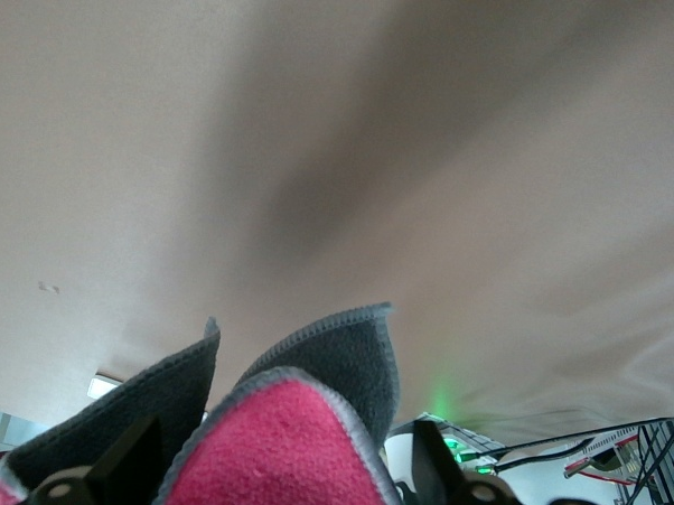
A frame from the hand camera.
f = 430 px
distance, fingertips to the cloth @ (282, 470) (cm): 1.7
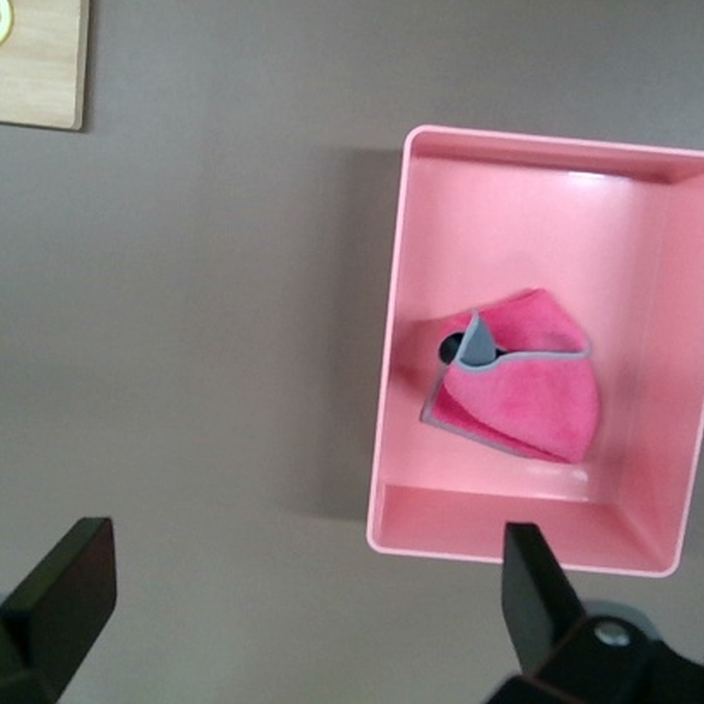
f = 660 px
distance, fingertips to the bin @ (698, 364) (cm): 42.9
